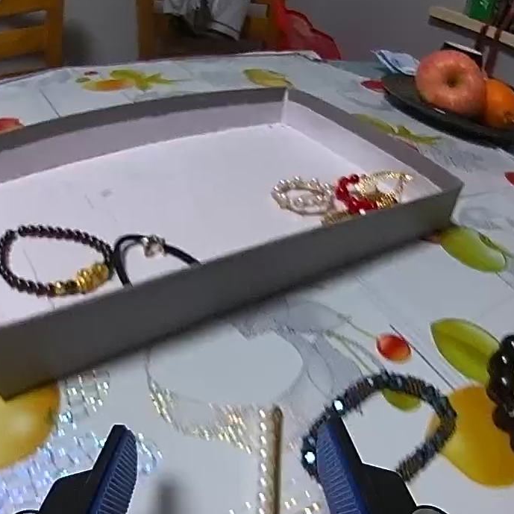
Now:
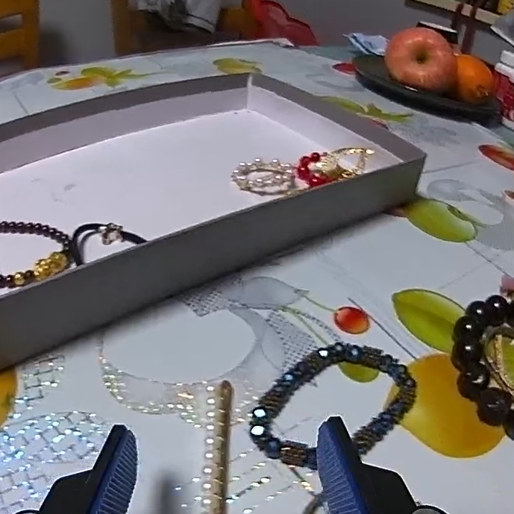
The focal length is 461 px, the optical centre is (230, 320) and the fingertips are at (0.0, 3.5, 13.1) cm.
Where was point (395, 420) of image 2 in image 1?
[437, 449]
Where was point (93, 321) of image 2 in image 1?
[139, 337]
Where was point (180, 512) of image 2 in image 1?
out of view
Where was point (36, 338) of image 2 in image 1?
[80, 352]
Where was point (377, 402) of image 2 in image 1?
[419, 431]
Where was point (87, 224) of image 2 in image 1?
[129, 234]
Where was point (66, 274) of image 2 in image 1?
[114, 290]
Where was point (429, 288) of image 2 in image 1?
[464, 318]
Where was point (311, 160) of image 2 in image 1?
[350, 181]
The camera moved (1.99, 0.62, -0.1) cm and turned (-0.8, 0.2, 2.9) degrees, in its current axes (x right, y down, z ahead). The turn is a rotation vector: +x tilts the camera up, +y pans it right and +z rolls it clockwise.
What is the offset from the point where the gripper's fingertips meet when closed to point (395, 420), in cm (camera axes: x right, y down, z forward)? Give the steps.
Same point in image 1: (437, 449)
Lens distortion: too large to triangulate
Estimated depth: about 16.5 cm
Right of the camera: about 6.3 cm
Down from the camera: about 3.8 cm
Offset = (right, down, depth) - fingertips = (6.3, 3.8, 16.5) - (0.0, 3.5, 13.1) = (6.3, 0.3, 3.4) cm
Is that point where the fingertips would close? no
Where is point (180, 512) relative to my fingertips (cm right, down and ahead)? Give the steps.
Same point in image 1: out of view, so can't triangulate
Estimated depth: about 13.8 cm
Right of the camera: about -1.6 cm
Down from the camera: about 6.1 cm
Offset = (right, down, depth) - fingertips = (-1.6, 6.1, 13.8) - (0.0, 3.5, 13.1) = (-1.6, 2.6, 0.7) cm
Is that point where the fingertips would close? no
